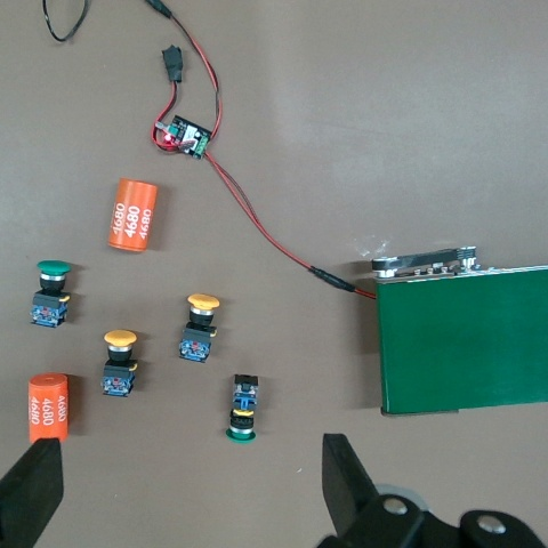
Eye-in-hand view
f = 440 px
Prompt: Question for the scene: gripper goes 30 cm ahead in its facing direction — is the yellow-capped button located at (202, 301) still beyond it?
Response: yep

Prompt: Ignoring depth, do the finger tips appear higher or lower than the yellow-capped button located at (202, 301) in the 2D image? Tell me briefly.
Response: The finger tips are lower in the 2D image.

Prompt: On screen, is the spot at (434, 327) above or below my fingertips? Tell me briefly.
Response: In the frame, the spot at (434, 327) is above the fingertips.

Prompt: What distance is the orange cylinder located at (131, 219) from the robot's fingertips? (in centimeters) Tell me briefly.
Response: 38.1 cm from the fingertips.

